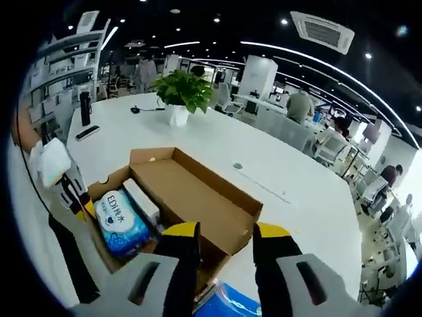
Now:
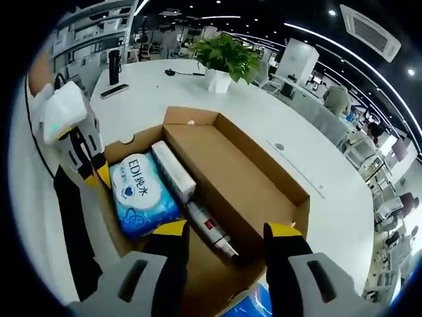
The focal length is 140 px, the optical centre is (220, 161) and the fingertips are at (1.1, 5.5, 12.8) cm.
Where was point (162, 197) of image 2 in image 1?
[135, 222]
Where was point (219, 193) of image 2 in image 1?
[176, 215]
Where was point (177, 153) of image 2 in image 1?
[143, 187]
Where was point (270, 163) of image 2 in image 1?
[220, 183]
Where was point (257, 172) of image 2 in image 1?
[212, 192]
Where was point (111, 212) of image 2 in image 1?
[99, 237]
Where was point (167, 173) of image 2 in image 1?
[137, 203]
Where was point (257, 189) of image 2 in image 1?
[212, 207]
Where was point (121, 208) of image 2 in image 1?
[106, 233]
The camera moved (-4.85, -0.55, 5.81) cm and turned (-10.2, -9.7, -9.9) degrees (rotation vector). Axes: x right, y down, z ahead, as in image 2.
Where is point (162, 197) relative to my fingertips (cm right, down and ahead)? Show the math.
Same point in image 1: (135, 222)
Lens distortion: too large to triangulate
Depth ≈ 19.2 cm
Right of the camera ≈ -8.8 cm
Down from the camera ≈ 5.5 cm
Offset = (right, down, depth) − fingertips = (-8.8, 5.5, 19.2) − (1.1, 5.5, 12.8) = (-9.9, 0.0, 6.4) cm
Between the fingers? no
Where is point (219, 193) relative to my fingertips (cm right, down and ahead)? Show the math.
Same point in image 1: (176, 215)
Lens distortion: too large to triangulate
Depth ≈ 18.6 cm
Right of the camera = (x − centre x) × depth ÷ focal length = (219 − 220) × 18.6 ÷ 140 = -0.1 cm
Down from the camera = (y − centre y) × depth ÷ focal length = (193 − 161) × 18.6 ÷ 140 = 4.3 cm
Offset = (right, down, depth) − fingertips = (-0.1, 4.3, 18.6) − (1.1, 5.5, 12.8) = (-1.2, -1.2, 5.8) cm
Between the fingers? no
